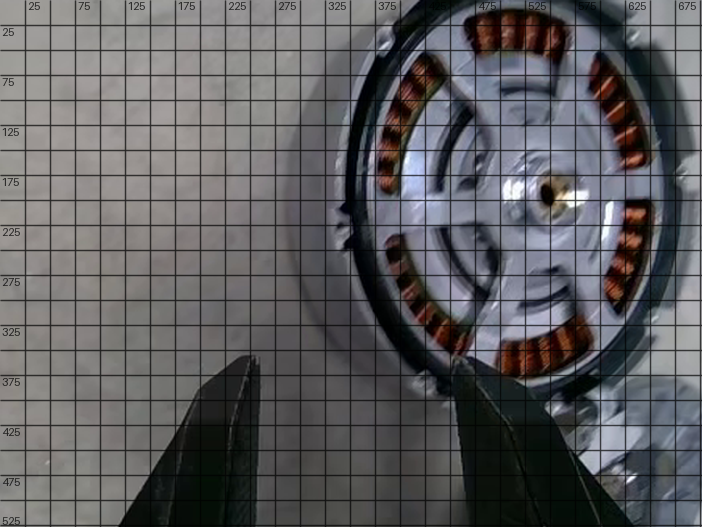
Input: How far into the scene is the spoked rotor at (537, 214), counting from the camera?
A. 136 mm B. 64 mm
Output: A.
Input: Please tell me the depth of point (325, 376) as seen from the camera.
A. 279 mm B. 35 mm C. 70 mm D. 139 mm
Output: D.
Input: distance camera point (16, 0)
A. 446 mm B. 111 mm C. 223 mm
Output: B.
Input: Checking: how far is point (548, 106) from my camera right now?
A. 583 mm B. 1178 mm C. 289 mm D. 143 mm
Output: D.
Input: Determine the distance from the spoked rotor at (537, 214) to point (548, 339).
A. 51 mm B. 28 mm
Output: B.
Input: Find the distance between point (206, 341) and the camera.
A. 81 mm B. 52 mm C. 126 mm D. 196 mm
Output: C.
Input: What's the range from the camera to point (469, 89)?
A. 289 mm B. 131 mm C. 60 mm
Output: B.
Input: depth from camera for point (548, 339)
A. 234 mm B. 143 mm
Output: B.
